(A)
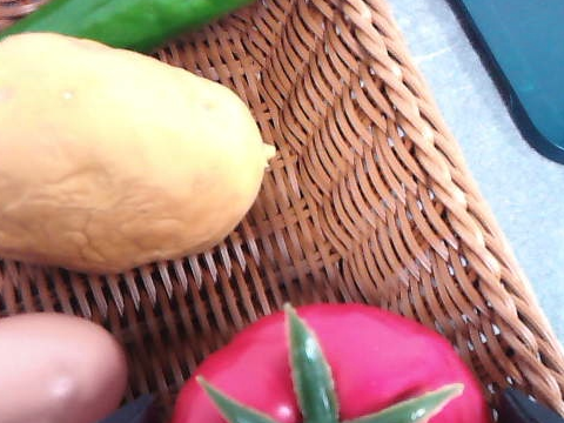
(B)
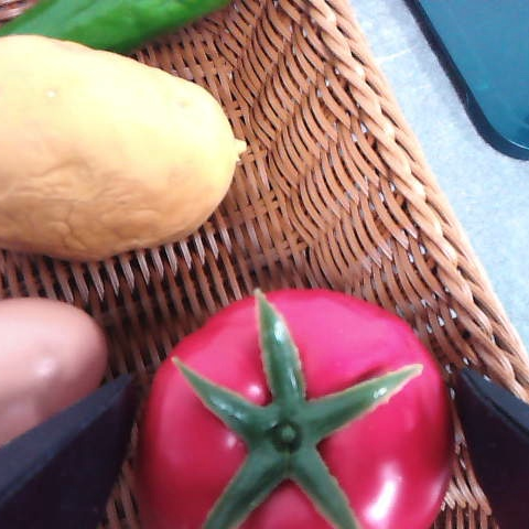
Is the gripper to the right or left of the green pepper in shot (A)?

right

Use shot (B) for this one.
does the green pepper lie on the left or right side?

left

